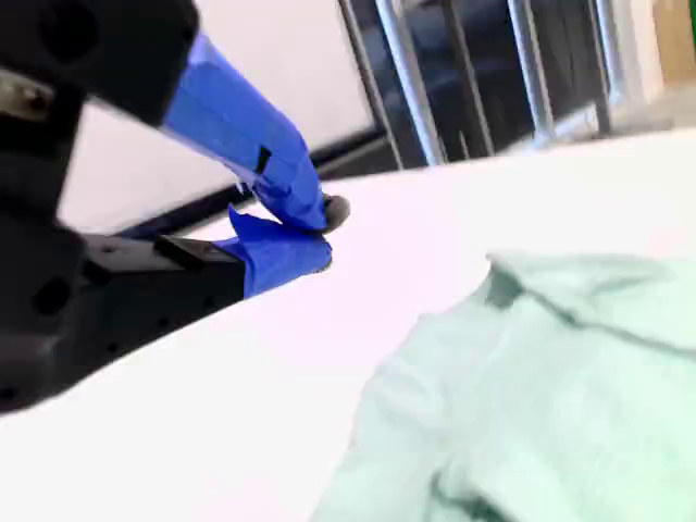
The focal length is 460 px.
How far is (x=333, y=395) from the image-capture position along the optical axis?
0.776 feet

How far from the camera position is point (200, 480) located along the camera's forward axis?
0.21 metres

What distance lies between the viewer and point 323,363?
268 mm

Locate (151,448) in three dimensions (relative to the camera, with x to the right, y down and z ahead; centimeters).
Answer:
(-11.5, 11.3, 24.9)

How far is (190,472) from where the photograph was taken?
0.723 ft

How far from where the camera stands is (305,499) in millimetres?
182

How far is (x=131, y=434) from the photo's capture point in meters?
0.27

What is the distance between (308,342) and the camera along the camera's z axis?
11.76 inches

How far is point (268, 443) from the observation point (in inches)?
8.66

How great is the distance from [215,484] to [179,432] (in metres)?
0.06

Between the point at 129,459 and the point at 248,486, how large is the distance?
0.287 ft

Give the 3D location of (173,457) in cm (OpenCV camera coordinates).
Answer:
(-9.8, 11.2, 23.6)

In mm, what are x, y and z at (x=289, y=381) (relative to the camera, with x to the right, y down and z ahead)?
(-46, 80, 263)

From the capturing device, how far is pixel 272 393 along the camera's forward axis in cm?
25.8
